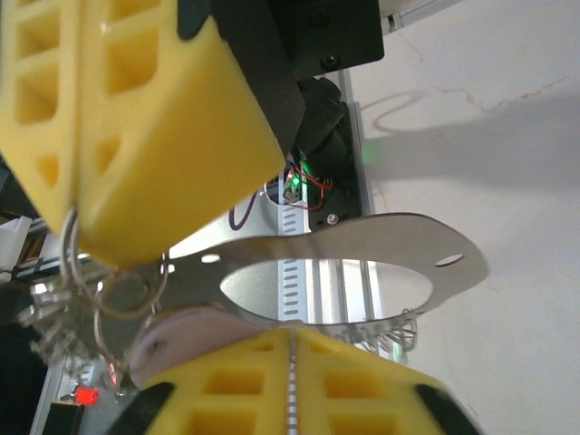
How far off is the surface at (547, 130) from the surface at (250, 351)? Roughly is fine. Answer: 43cm
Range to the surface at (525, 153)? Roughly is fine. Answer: 37cm
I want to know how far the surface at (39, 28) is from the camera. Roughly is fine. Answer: 7cm
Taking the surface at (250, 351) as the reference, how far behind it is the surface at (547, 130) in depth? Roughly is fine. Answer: 30cm
